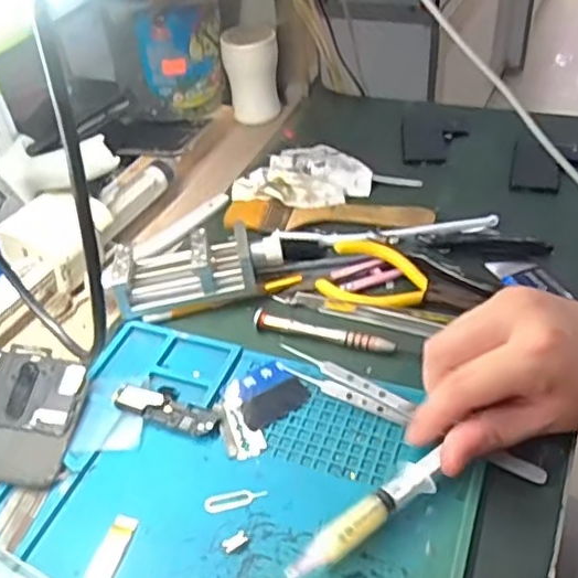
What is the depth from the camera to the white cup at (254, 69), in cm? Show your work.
Edges: (248, 25), (254, 126)
Actual size across the line of sight ≈ 10.1 cm
Size in the image = √((254 − 248)² + (126 − 25)²) = 101 px
Focal length ≈ 650 px
Depth = focal length × actual size ÷ size in the image = 650 × 10.1 ÷ 101 = 65.0 cm
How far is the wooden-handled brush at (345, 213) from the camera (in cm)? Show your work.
Edges: (223, 215), (437, 215)
Actual size across the line of sight ≈ 17.3 cm
Size in the image = 437 − 223 = 214 px
Depth = focal length × actual size ÷ size in the image = 650 × 17.3 ÷ 214 = 52.5 cm
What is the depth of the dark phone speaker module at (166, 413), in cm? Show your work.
Edges: (114, 393), (216, 427)
Actual size across the line of sight ≈ 6.5 cm
Size in the image = √((216 − 114)² + (427 − 393)²) = 108 px
Depth = focal length × actual size ÷ size in the image = 650 × 6.5 ÷ 108 = 39.1 cm
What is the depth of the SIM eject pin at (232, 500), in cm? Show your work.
Edges: (203, 507), (267, 491)
Actual size across the line of sight ≈ 3.5 cm
Size in the image = √((267 − 203)² + (507 − 491)²) = 66 px
Depth = focal length × actual size ÷ size in the image = 650 × 3.5 ÷ 66 = 34.5 cm
